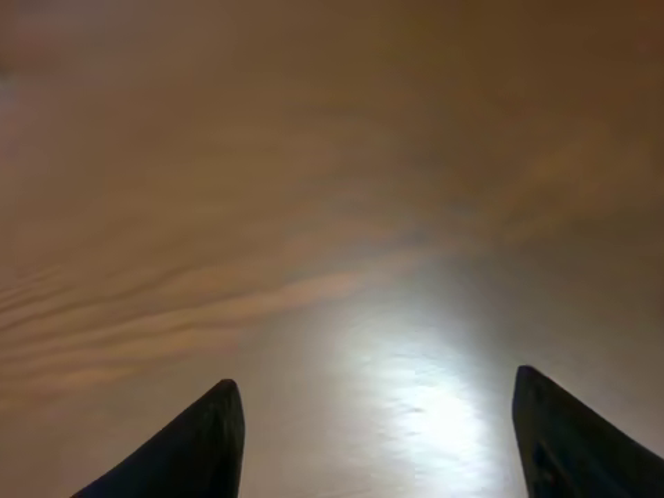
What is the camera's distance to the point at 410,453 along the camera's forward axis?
0.965ft

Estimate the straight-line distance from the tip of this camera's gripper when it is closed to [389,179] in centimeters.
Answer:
17.4

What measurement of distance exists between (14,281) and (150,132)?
0.511 ft

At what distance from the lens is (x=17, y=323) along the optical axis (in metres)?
0.340

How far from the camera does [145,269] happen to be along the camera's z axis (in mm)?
303

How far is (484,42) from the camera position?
0.727 feet

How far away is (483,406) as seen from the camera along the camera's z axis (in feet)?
0.898

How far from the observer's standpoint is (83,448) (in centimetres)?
35.9

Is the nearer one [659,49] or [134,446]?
[659,49]

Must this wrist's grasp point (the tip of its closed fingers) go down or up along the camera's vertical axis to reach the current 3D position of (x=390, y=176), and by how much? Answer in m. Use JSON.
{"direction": "up", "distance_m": 0.075}

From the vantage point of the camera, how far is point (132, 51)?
266 mm

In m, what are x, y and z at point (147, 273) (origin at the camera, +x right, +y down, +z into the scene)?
(-0.120, 0.016, 0.304)

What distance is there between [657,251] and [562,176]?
0.066 meters

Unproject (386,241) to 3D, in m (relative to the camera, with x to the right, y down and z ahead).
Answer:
(0.032, -0.005, 0.260)

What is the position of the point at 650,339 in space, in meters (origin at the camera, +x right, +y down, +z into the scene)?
(0.181, 0.051, 0.239)

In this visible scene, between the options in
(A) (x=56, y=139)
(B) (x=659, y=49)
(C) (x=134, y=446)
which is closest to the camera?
(B) (x=659, y=49)

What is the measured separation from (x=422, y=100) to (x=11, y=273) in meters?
0.302

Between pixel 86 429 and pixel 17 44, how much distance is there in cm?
26.9

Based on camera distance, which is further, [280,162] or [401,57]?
[280,162]

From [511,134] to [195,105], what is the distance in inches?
7.02

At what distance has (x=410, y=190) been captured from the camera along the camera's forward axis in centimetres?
25.0

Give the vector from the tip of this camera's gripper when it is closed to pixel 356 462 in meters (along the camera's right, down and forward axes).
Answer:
(0.010, 0.112, 0.212)

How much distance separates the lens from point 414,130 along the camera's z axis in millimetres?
241

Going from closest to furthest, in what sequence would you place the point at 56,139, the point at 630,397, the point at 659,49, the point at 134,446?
the point at 659,49 < the point at 630,397 < the point at 56,139 < the point at 134,446

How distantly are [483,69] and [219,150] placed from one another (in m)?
0.155

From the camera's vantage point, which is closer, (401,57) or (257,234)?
(401,57)

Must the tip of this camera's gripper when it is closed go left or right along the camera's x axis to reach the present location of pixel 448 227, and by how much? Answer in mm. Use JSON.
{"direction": "right", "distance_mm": 59}
